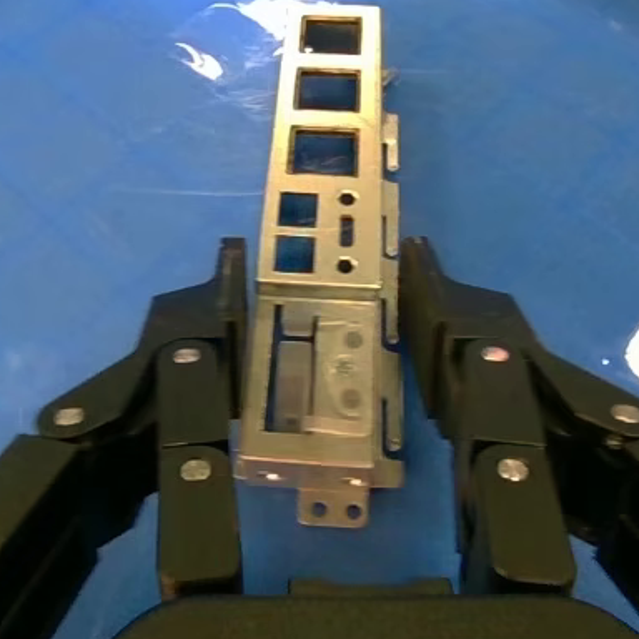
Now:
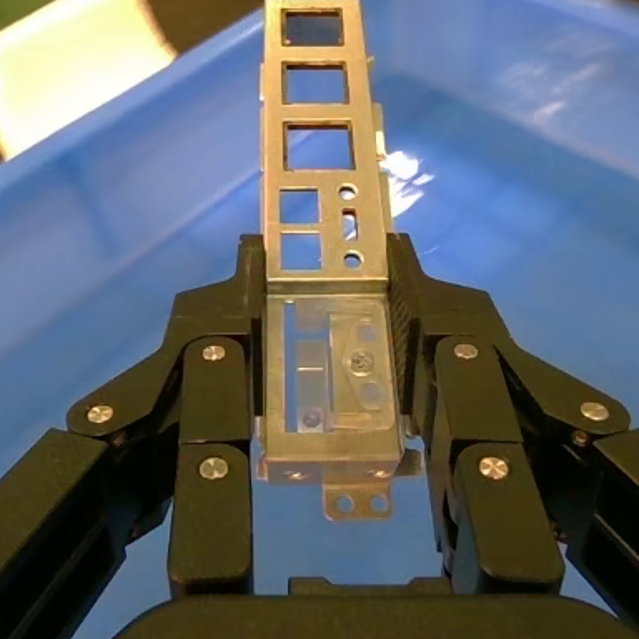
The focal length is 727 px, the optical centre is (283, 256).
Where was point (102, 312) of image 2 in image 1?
out of view
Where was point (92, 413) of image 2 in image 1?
on the gripper
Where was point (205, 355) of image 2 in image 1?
on the gripper
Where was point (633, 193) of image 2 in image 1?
out of view
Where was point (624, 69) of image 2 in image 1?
out of view
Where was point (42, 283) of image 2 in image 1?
out of view
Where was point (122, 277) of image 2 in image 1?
out of view
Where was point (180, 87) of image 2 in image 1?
out of view
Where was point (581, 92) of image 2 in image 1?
out of view
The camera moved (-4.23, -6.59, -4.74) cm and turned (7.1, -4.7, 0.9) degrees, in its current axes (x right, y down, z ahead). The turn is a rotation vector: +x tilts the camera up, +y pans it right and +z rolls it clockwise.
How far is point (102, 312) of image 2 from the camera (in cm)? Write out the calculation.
Match in image 1: out of view, so can't triangulate
Estimated depth ≈ 29.3 cm
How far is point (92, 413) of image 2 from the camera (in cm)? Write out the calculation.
Match in image 1: it moves with the camera, so can't triangulate
Estimated depth ≈ 10.9 cm
